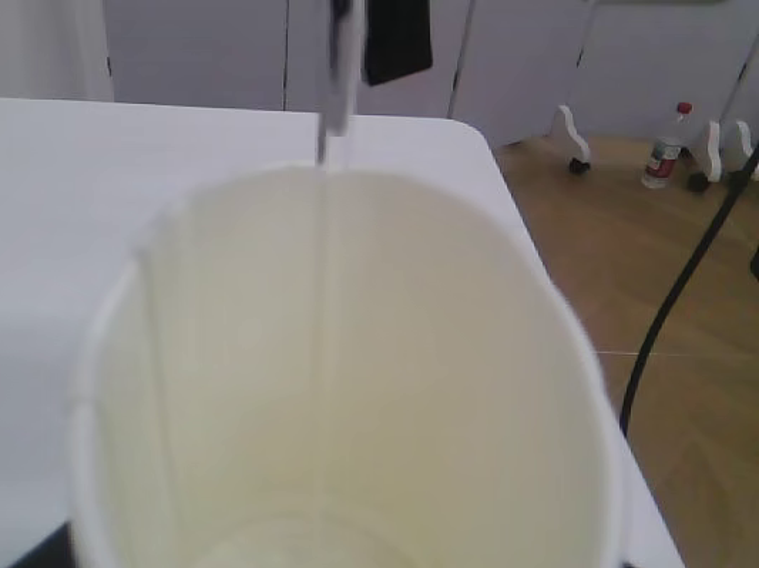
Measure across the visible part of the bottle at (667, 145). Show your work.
True size ≈ 21.6 cm
Opposite edges: (652, 187), (683, 103)
Size in the image = √((683 - 652)² + (187 - 103)²) = 90 px
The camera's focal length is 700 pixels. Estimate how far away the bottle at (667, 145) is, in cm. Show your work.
Depth = focal length × true size / size in the image = 700 × 21.6 / 90 = 168.0 cm
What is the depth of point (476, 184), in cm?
42.9
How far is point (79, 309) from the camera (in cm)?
32.2
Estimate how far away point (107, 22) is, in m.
1.340
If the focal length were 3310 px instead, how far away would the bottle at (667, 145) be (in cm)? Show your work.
Depth = focal length × true size / size in the image = 3310 × 21.6 / 90 = 794.4 cm
